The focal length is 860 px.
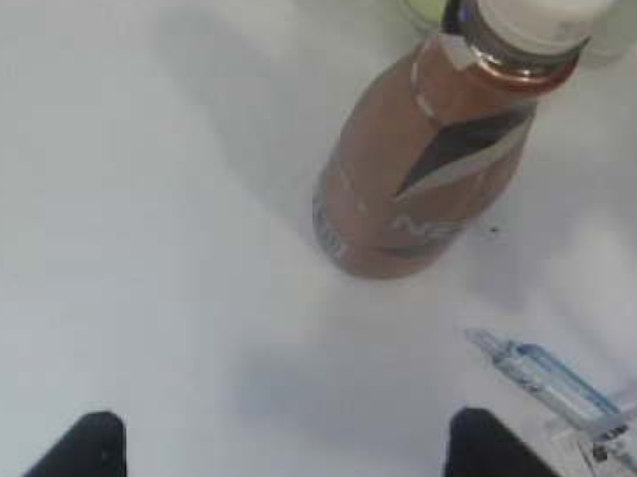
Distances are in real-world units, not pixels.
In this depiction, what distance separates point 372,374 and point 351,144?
96 mm

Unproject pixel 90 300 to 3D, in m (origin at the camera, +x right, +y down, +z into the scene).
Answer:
(-0.086, 0.024, 0.322)

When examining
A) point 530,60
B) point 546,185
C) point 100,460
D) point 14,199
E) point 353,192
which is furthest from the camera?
point 546,185

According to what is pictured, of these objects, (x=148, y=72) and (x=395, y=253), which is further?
(x=148, y=72)

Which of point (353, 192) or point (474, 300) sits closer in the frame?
point (353, 192)

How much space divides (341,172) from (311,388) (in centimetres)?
8.5

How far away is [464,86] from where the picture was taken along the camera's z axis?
23.5cm

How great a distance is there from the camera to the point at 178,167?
0.350m

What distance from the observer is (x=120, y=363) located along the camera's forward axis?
31.6cm

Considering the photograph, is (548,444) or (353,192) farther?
(548,444)

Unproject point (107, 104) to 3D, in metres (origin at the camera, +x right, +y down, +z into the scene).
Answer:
(-0.087, -0.056, 0.354)

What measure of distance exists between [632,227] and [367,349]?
135mm

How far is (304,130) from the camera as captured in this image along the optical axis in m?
0.368

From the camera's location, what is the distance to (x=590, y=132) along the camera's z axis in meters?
0.399

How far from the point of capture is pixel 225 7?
0.383 meters

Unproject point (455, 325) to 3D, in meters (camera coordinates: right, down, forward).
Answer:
(0.055, 0.035, 0.350)

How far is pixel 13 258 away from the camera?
322mm

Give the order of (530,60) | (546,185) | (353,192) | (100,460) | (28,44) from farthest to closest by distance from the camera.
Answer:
(546,185), (28,44), (353,192), (530,60), (100,460)

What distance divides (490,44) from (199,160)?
16.2 centimetres

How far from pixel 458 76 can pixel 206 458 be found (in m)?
0.164

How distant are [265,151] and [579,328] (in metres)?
0.148

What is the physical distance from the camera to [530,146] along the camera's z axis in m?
0.390

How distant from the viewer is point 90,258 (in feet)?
1.076
